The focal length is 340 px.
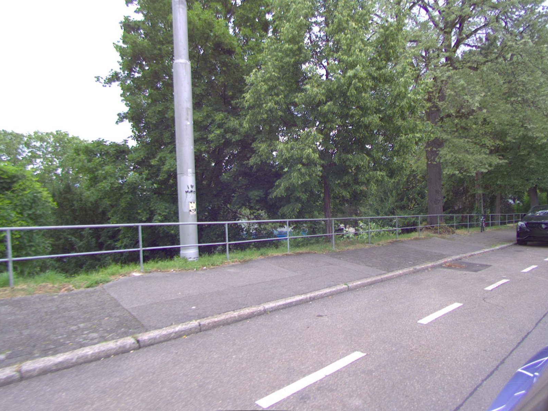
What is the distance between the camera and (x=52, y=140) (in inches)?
1540

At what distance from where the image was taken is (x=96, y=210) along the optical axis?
16.5 meters

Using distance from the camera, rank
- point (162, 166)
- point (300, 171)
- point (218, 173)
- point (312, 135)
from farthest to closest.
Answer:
1. point (218, 173)
2. point (162, 166)
3. point (300, 171)
4. point (312, 135)

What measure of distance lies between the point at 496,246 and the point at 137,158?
1355 centimetres

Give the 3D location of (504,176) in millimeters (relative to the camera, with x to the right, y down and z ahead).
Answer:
(14204, -1705, 21803)

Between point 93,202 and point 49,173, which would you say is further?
point 49,173

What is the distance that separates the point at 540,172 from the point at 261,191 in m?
19.5

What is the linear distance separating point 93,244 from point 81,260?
93 centimetres

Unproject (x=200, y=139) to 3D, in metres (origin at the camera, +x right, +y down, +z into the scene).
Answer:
(-2.46, -2.12, 11.18)

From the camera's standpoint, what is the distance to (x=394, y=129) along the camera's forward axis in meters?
10.4

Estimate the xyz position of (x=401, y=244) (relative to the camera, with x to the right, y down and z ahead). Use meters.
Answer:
(4.41, 1.28, 12.09)

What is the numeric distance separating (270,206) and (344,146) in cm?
346

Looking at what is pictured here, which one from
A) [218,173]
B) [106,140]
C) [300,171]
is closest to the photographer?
[300,171]

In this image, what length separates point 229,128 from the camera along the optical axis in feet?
34.4

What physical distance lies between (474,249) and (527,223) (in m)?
4.75

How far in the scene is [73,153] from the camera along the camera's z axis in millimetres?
12403

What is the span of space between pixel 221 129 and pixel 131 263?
7922 mm

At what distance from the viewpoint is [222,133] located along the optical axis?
1087cm

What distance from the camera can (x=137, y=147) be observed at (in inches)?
524

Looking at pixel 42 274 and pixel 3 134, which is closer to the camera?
pixel 42 274

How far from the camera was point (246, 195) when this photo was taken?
1250cm

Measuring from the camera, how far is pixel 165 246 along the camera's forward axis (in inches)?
259

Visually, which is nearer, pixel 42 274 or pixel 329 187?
pixel 329 187
